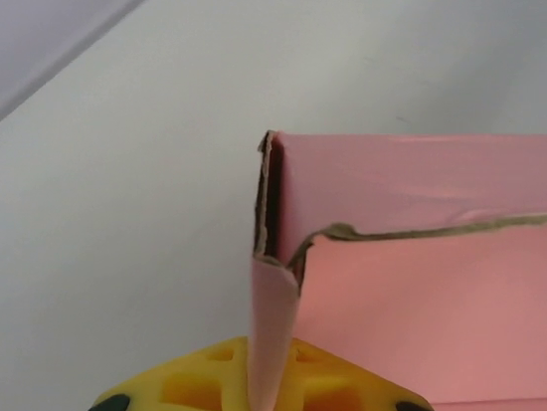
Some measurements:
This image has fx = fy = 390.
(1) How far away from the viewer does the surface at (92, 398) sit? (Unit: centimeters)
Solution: 27.7 centimeters
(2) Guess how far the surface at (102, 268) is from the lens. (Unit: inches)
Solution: 12.6 inches
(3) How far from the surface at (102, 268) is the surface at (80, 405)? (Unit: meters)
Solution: 0.103 meters
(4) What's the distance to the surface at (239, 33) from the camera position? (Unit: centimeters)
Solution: 40.5 centimeters
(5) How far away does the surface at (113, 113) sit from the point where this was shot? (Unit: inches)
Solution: 15.3 inches
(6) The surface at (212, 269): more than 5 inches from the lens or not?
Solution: Yes
